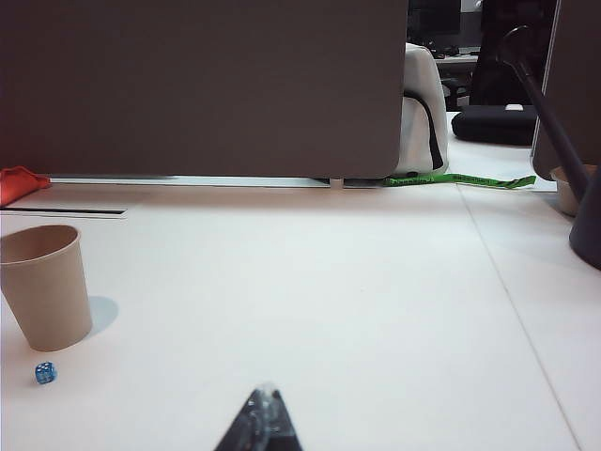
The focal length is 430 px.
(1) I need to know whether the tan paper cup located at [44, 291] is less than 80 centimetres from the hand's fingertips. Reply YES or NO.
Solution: YES.
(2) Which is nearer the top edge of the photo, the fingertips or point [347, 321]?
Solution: Point [347, 321].
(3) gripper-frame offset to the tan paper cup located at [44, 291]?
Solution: Left 20.6 centimetres, down 14.6 centimetres and forward 20.0 centimetres.
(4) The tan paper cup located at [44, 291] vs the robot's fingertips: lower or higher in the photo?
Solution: Higher.
